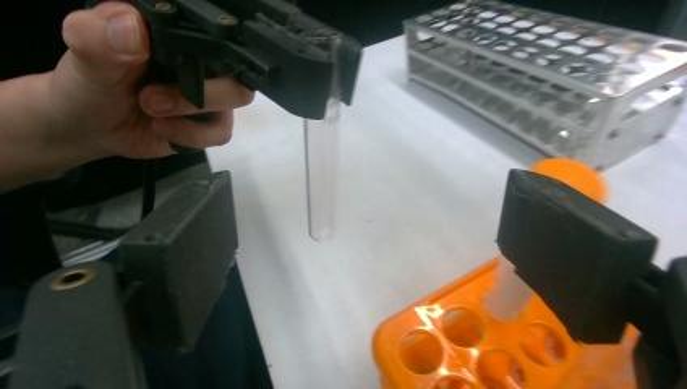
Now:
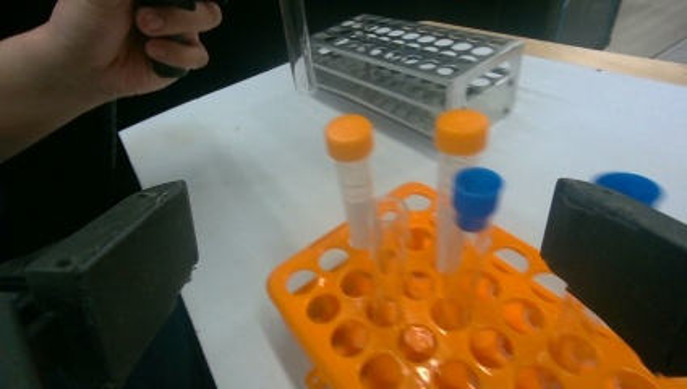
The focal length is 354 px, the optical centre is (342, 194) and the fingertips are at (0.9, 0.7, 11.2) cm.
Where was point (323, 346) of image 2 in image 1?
out of view
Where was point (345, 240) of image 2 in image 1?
[479, 303]
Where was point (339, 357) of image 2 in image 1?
out of view
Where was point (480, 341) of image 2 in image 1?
out of view
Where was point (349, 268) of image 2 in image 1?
[486, 345]
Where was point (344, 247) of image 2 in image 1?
[477, 311]
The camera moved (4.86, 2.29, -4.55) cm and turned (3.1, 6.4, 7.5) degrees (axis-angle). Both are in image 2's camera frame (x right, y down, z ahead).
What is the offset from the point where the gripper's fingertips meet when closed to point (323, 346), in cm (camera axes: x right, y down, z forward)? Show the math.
In image 1: out of view, so can't triangulate
Depth by eye ≈ 16.4 cm
Right of the camera = (x - centre x) · depth / focal length = (323 - 342) · 16.4 / 354 = -0.9 cm
Down from the camera = (y - centre y) · depth / focal length = (346 - 194) · 16.4 / 354 = 7.0 cm
From the fingertips = (right, down, depth) - fingertips = (-0.9, 7.0, 16.4) - (0.9, 0.7, 11.2) = (-1.8, 6.3, 5.2) cm
Between the fingers? no
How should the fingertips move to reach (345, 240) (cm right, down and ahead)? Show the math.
In image 1: (479, 303)
Lens distortion: small
Corrected for the turn = (479, 303) rotated by (-3.1, -6.4, -7.5) degrees = (451, 304)
Disparity in x = 451 - 345 = 106 px
Pixels from centre = 451 - 342 = 109 px
Depth = (focal length · move right - pixels from centre · move ahead) / disparity = (354 · 4.86 - 109 · (-4.55)) / 106 = (1720.44 - (-495.95)) / 106 = 2216.39 / 106 = 20.9 cm
Right of the camera = (x - centre x) · depth / focal length = (345 - 342) · 20.9 / 354 = 0.2 cm
Down from the camera = (y - centre y) · depth / focal length = (240 - 194) · 20.9 / 354 = 2.7 cm
From the fingertips = (right, down, depth) - fingertips = (0.2, 2.7, 20.9) - (0.9, 0.7, 11.2) = (-0.7, 2.0, 9.7) cm
Between the fingers? no
